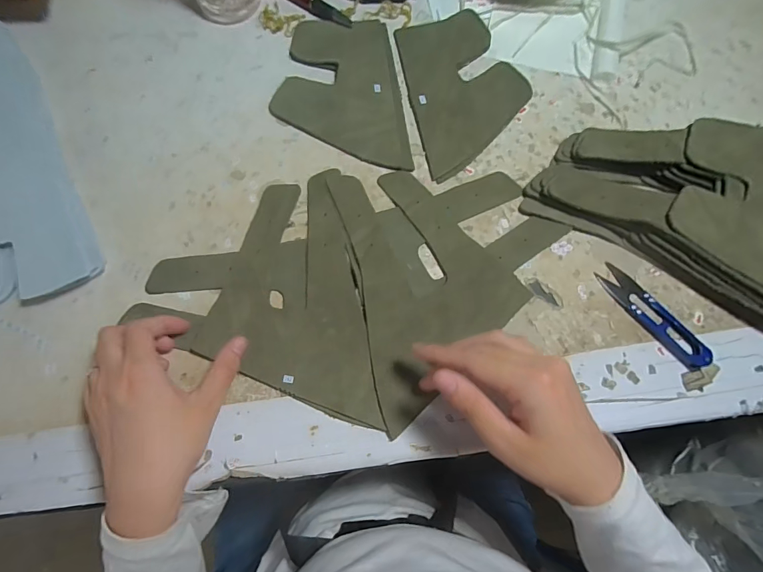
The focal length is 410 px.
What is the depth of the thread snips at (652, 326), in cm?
32.3
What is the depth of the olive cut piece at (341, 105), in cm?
36.4
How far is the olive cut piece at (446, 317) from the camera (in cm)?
33.1
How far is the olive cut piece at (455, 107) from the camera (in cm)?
36.7
